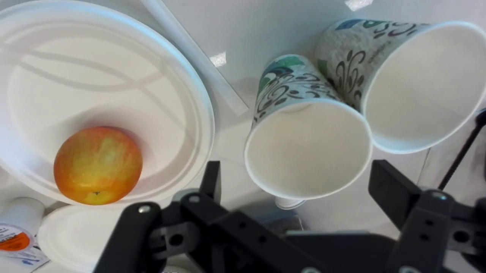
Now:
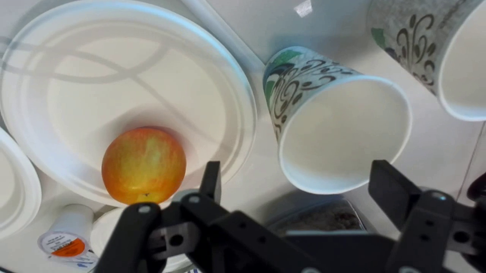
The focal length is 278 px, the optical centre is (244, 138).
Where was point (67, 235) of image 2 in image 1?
[12, 228]
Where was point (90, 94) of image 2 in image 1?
[51, 89]
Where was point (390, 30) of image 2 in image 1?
[332, 62]
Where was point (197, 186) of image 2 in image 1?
[153, 190]
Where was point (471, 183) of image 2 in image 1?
hidden
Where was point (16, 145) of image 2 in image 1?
out of view
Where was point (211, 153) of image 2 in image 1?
[169, 159]
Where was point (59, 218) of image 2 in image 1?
[6, 210]
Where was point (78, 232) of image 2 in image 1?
[25, 226]
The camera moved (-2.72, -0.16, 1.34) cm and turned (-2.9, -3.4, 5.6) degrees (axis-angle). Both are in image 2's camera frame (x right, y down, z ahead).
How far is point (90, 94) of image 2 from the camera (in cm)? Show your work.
Same point in image 1: (51, 89)
Lens distortion: small
Corrected for the turn = (51, 89) rotated by (2.9, 3.4, -5.6) degrees = (69, 94)
Disparity in x = 69 - 90 = -21 px
Pixels from centre = 69 - 244 = -175 px
Depth = (focal length * move right - pixels from centre * move ahead) / disparity = (278 * (-2.72) - (-175) * 1.34) / (-21) = (-756.16 - (-234.5)) / (-21) = -521.66 / (-21) = 24.8 cm
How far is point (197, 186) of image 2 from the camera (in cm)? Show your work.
Same point in image 1: (153, 190)
Lens distortion: small
Corrected for the turn = (153, 190) rotated by (2.9, 3.4, -5.6) degrees = (176, 182)
Disparity in x = 176 - 197 = -21 px
Pixels from centre = 176 - 244 = -68 px
Depth = (focal length * move right - pixels from centre * move ahead) / disparity = (278 * (-2.72) - (-68) * 1.34) / (-21) = (-756.16 - (-91.12)) / (-21) = -665.04 / (-21) = 31.7 cm
